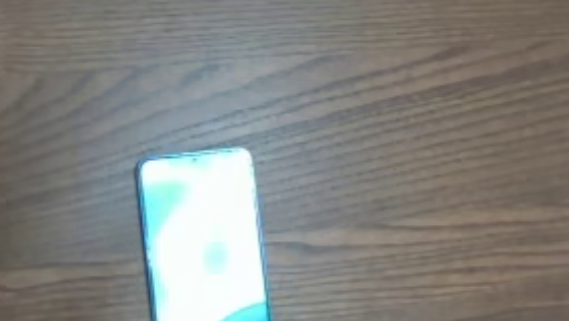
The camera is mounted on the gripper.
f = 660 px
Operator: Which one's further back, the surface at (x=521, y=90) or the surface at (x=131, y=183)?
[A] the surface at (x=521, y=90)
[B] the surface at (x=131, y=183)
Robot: A
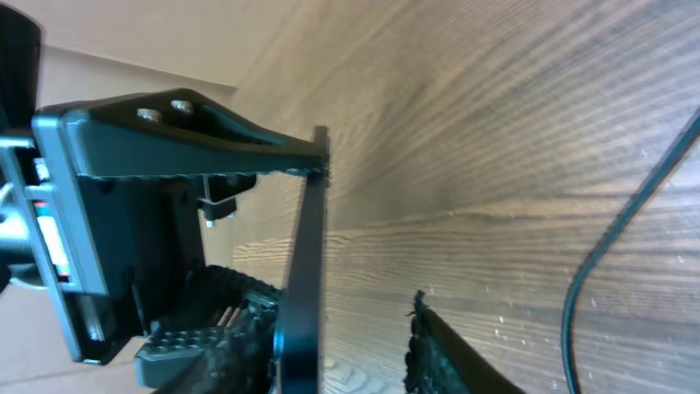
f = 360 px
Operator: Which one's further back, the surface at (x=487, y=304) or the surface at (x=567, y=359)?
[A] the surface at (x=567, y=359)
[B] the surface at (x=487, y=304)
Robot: B
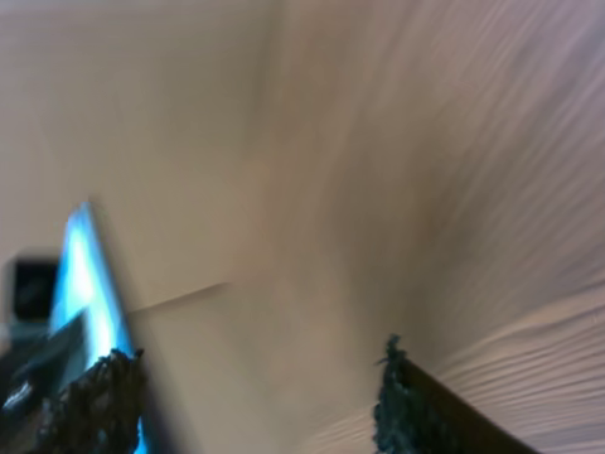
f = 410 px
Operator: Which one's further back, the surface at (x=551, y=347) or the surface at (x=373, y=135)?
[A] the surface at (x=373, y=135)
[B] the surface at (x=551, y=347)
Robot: A
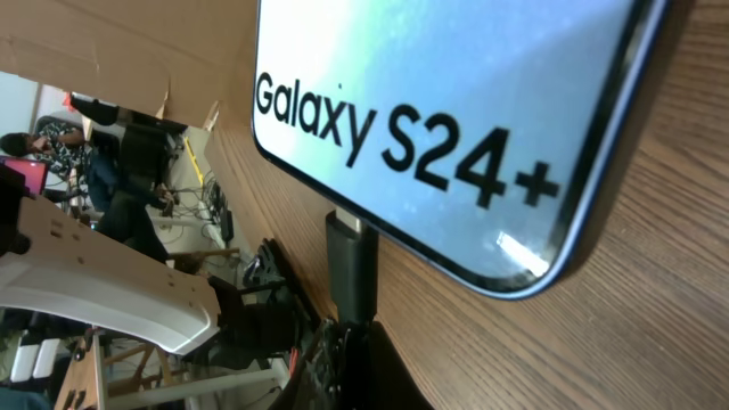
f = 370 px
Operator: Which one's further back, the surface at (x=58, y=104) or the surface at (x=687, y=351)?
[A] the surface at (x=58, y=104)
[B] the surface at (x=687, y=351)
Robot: A
